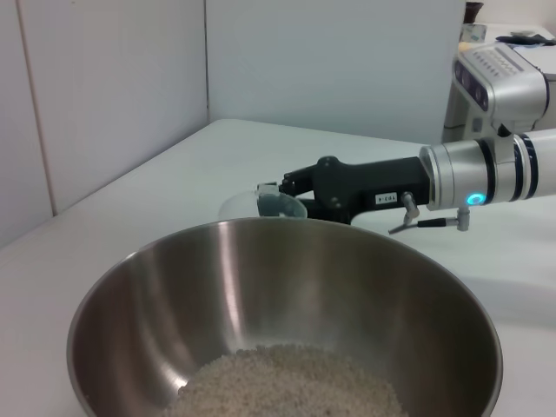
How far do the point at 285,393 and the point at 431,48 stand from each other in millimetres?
620

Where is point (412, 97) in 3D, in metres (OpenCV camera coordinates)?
(0.218, -0.177, 0.830)

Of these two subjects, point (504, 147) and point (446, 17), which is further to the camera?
point (446, 17)

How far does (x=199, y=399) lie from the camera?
341 millimetres

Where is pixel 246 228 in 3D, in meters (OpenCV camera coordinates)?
(-0.019, 0.013, 0.388)

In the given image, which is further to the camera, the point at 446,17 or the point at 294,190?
the point at 446,17

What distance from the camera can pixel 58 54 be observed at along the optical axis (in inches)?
20.95

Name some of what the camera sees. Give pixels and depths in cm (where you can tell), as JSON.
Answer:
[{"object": "grain cup", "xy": [248, 204]}, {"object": "bowl", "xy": [261, 277], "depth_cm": 39.1}]

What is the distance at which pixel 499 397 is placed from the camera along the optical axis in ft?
1.16

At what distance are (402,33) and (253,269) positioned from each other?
54.8cm

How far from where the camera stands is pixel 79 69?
1.855 ft

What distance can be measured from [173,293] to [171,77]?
1.551 feet

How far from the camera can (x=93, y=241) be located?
1.710 feet

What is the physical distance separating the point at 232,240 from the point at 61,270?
187 mm

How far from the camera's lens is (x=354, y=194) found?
44.3cm

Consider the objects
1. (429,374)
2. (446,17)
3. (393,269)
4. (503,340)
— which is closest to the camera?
(429,374)

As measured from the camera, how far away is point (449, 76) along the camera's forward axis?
81.0cm

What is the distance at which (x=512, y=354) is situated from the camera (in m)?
0.39
